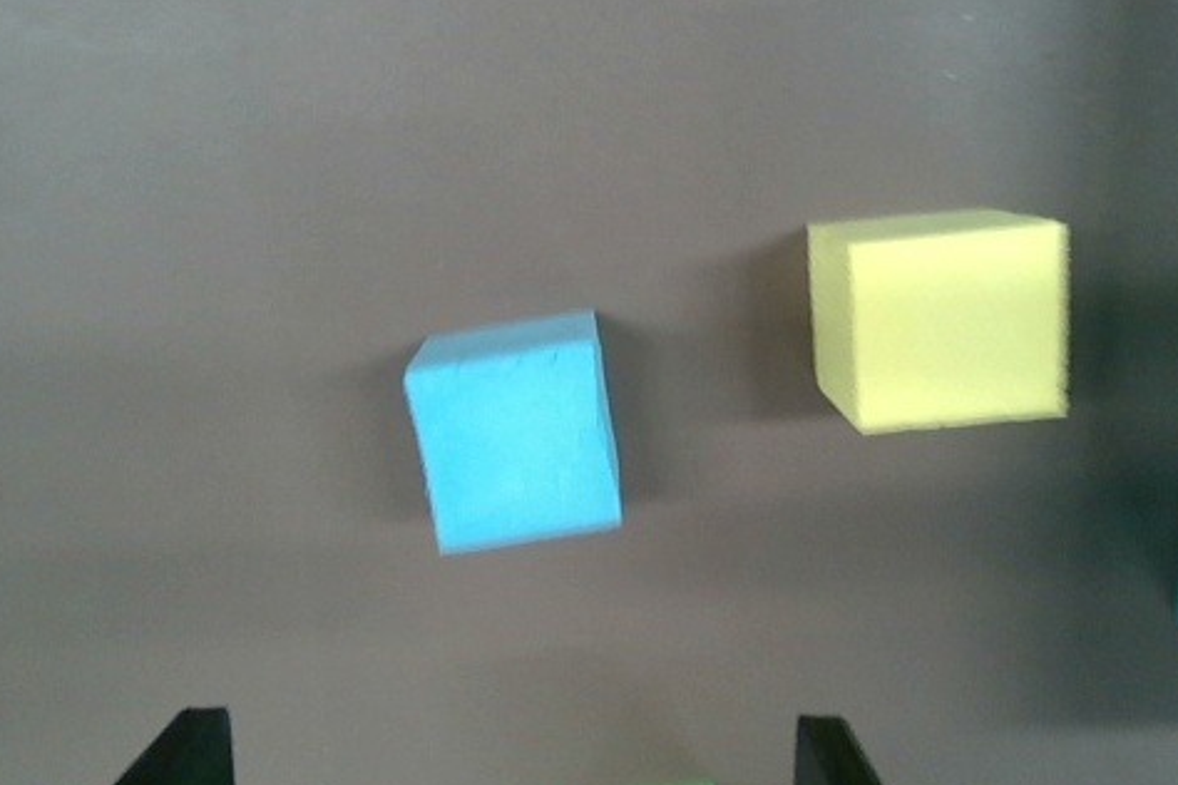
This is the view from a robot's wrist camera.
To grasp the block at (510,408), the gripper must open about 6 centimeters.
